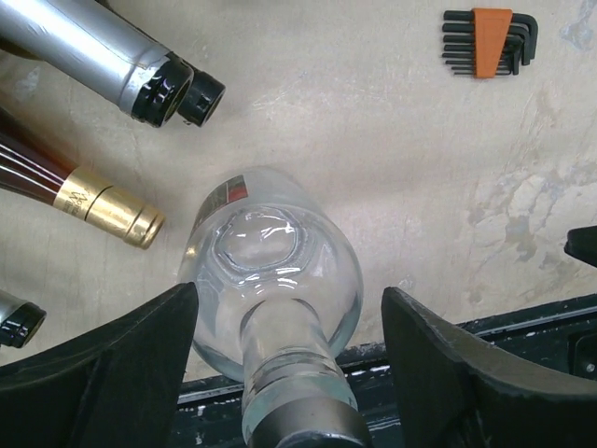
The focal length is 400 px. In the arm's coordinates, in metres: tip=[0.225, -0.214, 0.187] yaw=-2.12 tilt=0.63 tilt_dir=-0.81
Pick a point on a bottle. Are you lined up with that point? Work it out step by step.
Bottle: pixel (270, 265)
Where the gripper would land, going straight down: (280, 269)
Gap right in the picture ≈ -0.004 m
Gap up in the picture ≈ 0.001 m
Picture right, in the arm's axes = (cos(yaw), sin(yaw)) = (cos(-2.12), sin(-2.12)) = (-0.522, -0.853)
Picture up, in the arm's axes = (-sin(yaw), cos(yaw)) = (0.853, -0.522)
Move = gap right × picture right + gap up × picture up = -0.004 × (-0.522, -0.853) + 0.001 × (0.853, -0.522) = (0.003, 0.003) m
Target = tip + move = (0.225, -0.214) + (0.003, 0.003) = (0.228, -0.211) m
Length of the move = √(0.003² + 0.003²) = 0.004 m
Lined up (within 0.02 m)? 0.004 < 0.02, so yes
